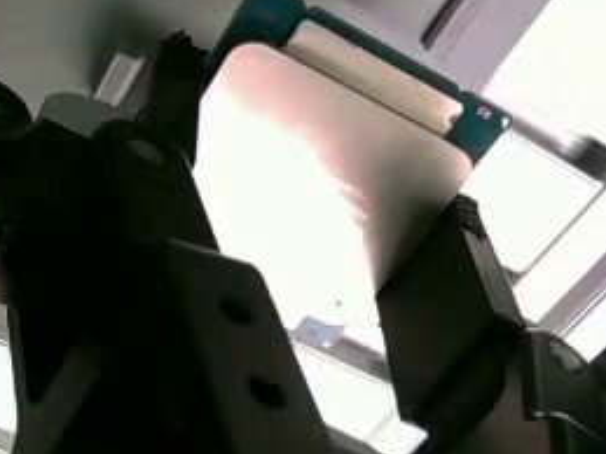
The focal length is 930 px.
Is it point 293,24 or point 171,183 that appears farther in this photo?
point 293,24

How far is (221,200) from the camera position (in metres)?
0.15

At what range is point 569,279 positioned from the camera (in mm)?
244

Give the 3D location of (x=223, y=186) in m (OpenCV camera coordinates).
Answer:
(-0.013, -0.006, 0.147)

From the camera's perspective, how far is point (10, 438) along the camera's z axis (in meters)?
0.26

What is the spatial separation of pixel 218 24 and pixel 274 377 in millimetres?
122

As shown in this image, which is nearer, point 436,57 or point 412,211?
point 412,211

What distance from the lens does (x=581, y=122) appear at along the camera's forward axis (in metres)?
0.22

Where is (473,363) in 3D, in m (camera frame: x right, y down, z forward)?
(0.024, 0.019, 0.132)

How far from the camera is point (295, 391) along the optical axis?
0.09 metres

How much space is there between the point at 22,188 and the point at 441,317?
6.6 cm

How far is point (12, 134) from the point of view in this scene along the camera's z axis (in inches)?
4.21

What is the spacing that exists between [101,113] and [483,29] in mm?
98

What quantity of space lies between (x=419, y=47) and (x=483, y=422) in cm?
9.1

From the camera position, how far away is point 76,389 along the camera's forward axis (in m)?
0.10

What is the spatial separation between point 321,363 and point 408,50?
3.93 inches

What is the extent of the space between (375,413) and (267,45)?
0.511 feet

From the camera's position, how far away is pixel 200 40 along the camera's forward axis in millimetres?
193

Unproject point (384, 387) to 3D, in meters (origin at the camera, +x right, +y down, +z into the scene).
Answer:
(0.023, 0.045, 0.264)

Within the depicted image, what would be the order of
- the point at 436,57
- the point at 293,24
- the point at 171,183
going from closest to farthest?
the point at 171,183 → the point at 293,24 → the point at 436,57

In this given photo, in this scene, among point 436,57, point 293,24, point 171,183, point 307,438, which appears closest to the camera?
point 307,438

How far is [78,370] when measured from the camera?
0.10 m

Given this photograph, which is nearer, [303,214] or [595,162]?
[303,214]
